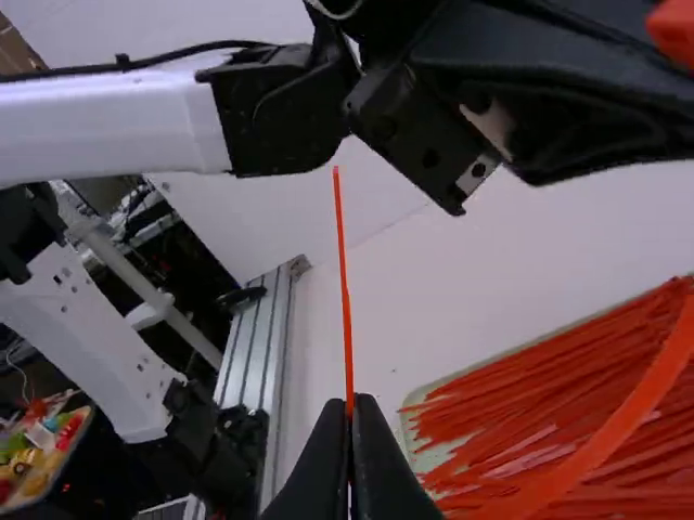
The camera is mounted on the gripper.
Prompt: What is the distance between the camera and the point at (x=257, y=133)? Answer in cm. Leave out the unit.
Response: 21.9

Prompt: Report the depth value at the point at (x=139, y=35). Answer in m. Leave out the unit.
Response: 0.652

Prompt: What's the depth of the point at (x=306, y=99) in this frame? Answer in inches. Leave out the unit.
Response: 8.2

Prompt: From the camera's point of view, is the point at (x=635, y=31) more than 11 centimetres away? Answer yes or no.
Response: No.

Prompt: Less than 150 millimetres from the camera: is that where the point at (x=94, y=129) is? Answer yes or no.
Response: No.

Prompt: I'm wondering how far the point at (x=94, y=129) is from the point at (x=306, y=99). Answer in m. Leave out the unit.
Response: 0.121

